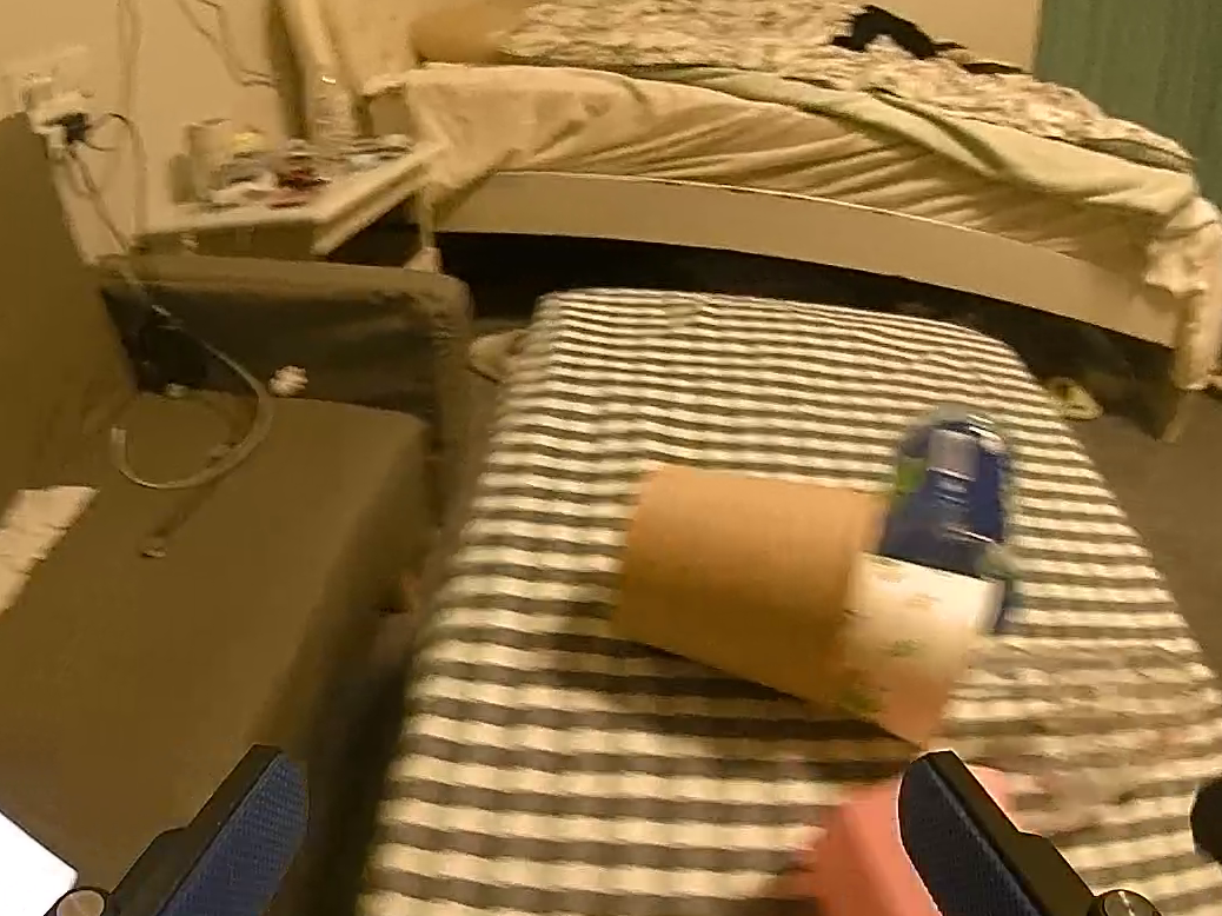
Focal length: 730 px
If you packed items into a bag while scanning the picture left to right, would the phone go in after the brown paper cup? Answer: no
To touch the phone and then the brown paper cup, should the gripper travel to the left or right? Answer: right
If a cord tied at the lens exactly reached the brown paper cup, would it be too short for the phone? Answer: yes
Would the phone need a longer hook than the brown paper cup to pull it in to the camera? Answer: yes
Scanning this photo from bottom to top, which of the phone or the brown paper cup do you reach last? Answer: the brown paper cup
